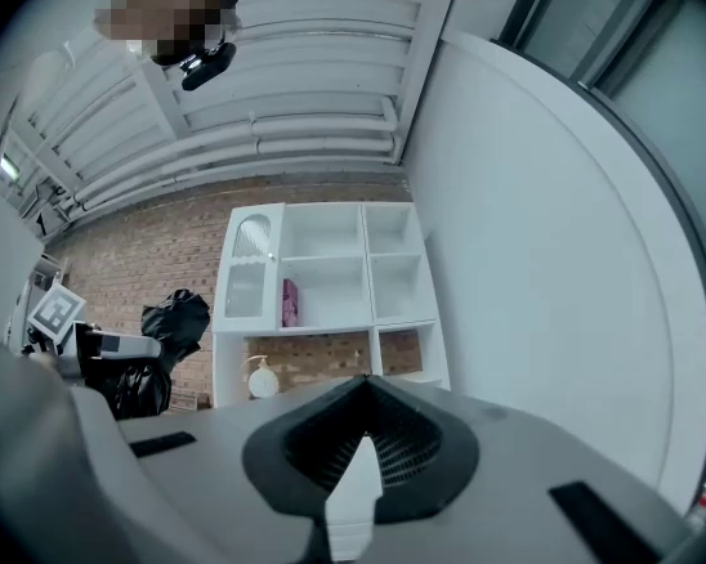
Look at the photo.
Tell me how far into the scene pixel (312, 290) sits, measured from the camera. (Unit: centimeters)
110.8
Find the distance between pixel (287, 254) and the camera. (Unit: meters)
1.042
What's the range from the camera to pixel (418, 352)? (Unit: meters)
1.088
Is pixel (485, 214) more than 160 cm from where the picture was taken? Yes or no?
no
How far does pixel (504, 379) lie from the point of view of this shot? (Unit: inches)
23.0
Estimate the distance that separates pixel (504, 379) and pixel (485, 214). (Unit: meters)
0.682
